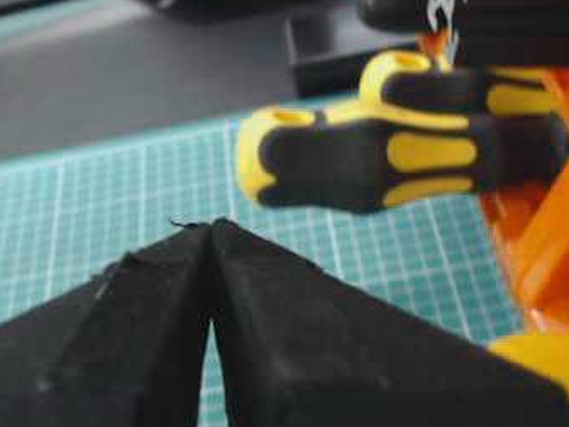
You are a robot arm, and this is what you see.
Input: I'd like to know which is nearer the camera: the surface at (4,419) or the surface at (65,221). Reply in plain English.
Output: The surface at (4,419) is nearer the lens.
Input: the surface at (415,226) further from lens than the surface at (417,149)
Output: Yes.
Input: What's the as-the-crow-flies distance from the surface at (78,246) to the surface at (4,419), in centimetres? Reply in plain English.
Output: Around 49.3cm.
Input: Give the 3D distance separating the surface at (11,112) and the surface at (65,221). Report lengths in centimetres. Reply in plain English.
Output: Looks like 11.8cm.
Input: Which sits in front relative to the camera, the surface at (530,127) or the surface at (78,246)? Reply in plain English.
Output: The surface at (530,127) is closer to the camera.
